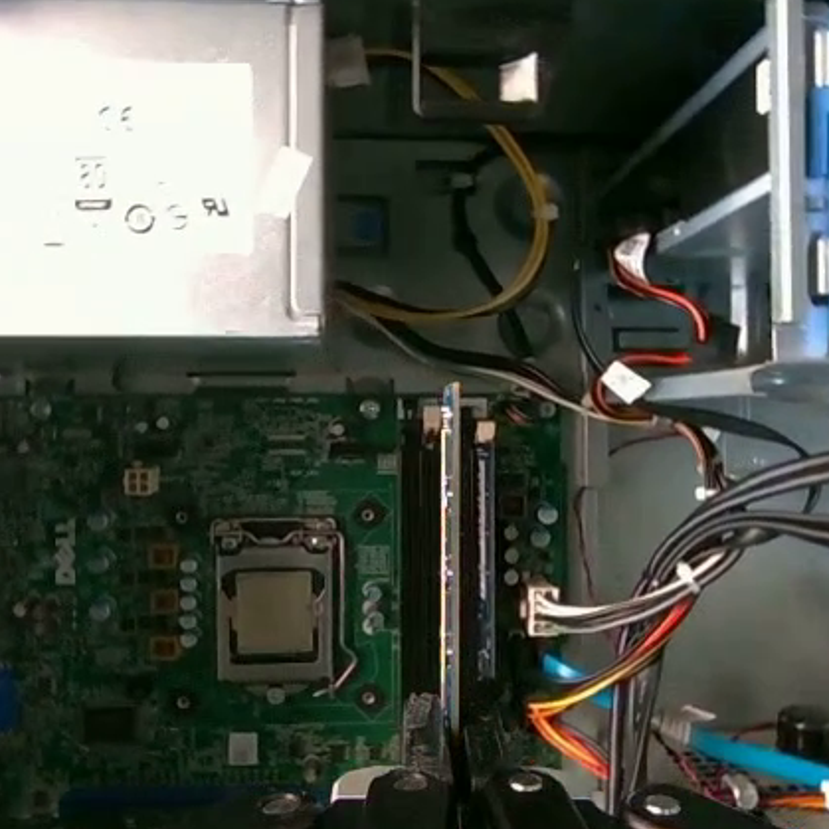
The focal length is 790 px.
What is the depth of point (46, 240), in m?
0.175
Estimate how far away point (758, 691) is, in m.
0.353
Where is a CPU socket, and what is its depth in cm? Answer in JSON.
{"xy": [277, 564], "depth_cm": 31.5}
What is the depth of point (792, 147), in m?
0.178
